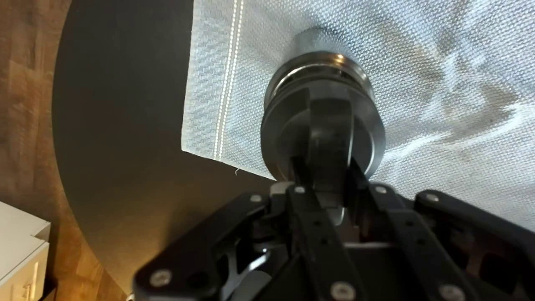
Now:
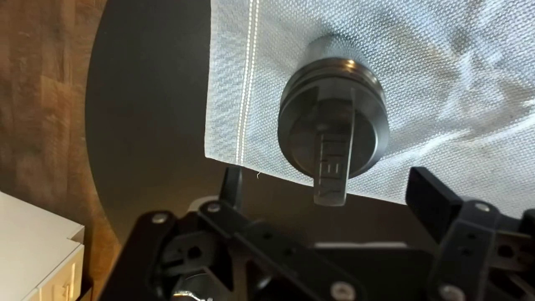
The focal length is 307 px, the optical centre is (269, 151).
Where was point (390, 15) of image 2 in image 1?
[378, 11]
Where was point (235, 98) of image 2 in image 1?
[216, 89]
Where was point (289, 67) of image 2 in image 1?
[274, 60]
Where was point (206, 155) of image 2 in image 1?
[183, 149]
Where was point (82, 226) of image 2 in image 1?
[48, 223]
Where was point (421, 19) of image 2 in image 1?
[409, 17]
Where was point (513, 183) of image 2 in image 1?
[490, 187]
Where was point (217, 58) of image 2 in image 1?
[198, 45]
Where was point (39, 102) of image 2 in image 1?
[5, 88]
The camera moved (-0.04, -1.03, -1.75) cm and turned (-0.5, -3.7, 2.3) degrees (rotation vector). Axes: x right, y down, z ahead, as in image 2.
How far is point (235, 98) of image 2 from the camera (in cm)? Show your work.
Same point in image 1: (216, 89)
Lens distortion: small
Without the rotation = (216, 89) rotated by (0.5, 3.7, -2.3) degrees = (234, 89)
Parallax in y = 89 − 98 = -9 px, too small to triangulate
Estimated depth ≈ 46.2 cm
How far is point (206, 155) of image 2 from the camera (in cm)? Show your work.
Same point in image 1: (183, 149)
Lens distortion: small
Without the rotation = (183, 149) rotated by (0.5, 3.7, -2.3) degrees = (204, 149)
Parallax in y = 149 − 155 = -6 px, too small to triangulate
Estimated depth ≈ 51.6 cm
